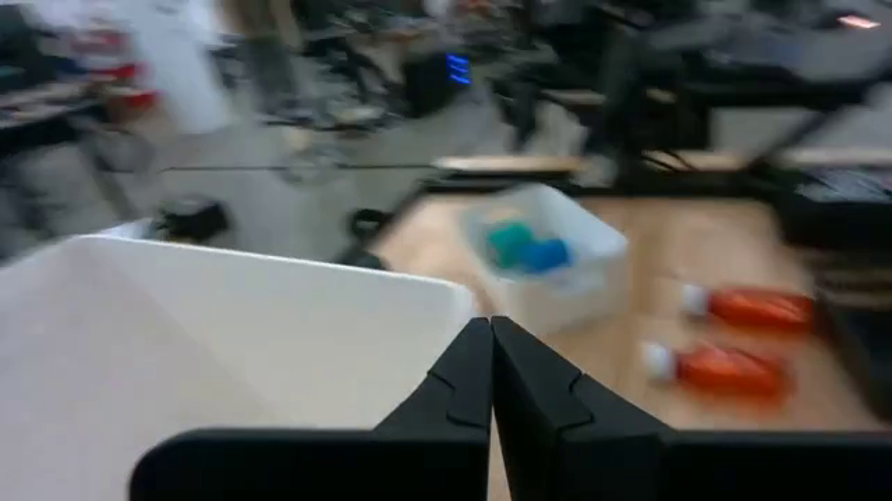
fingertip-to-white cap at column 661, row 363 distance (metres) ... 0.37
